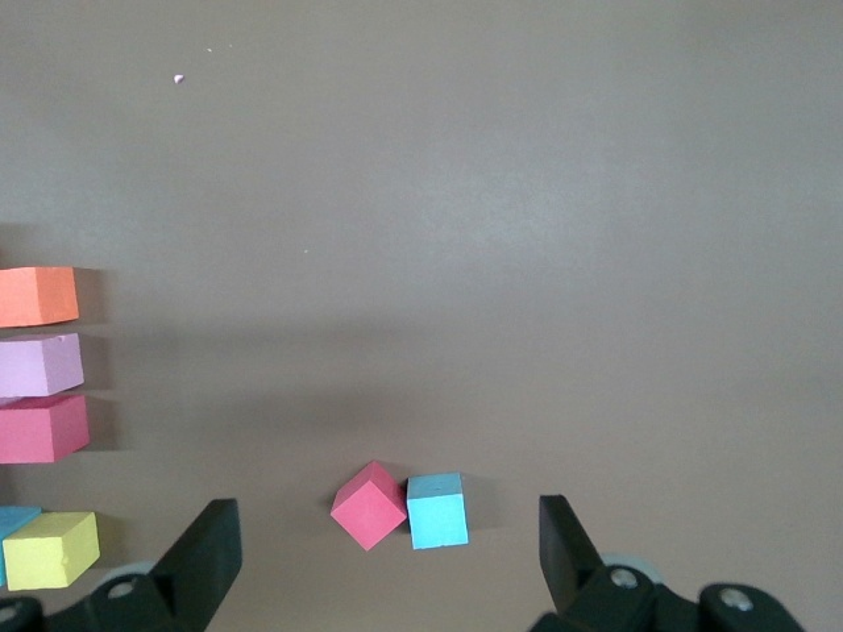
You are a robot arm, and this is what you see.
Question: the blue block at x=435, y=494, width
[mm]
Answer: approximately 60 millimeters

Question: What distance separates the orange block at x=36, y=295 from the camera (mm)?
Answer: approximately 512 millimeters

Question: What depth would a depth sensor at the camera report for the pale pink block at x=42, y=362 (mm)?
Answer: approximately 523 millimeters

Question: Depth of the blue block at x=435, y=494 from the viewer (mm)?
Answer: approximately 562 millimeters

